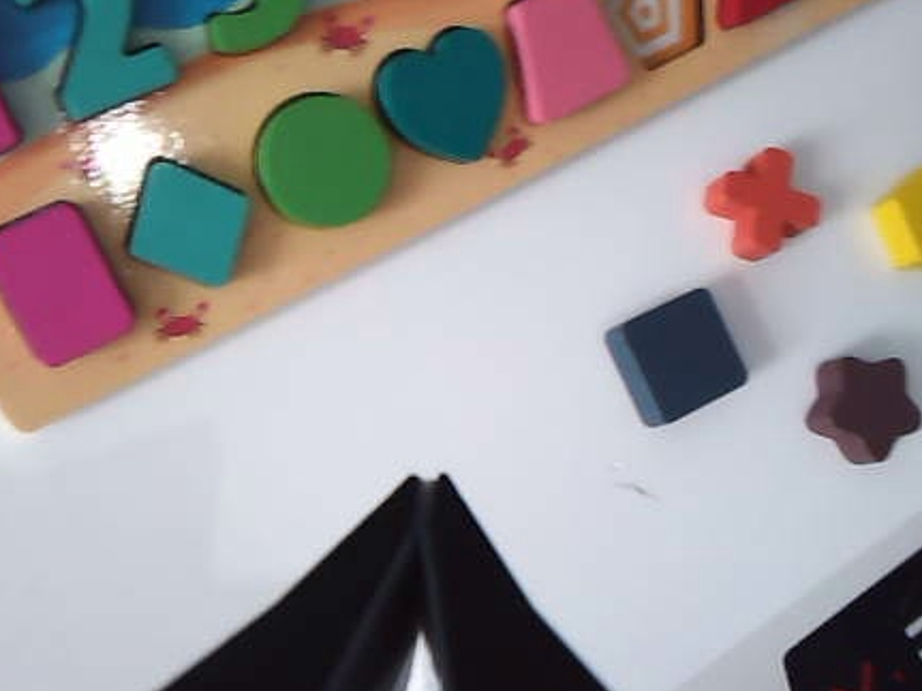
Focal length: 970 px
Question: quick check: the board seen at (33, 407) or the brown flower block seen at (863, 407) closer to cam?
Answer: the board

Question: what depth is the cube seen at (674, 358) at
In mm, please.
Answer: about 280 mm

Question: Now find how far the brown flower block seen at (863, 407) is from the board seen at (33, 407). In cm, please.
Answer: about 23.2 cm

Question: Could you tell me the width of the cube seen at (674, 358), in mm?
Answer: about 35 mm

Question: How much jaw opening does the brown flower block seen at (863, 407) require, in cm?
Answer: about 3.4 cm

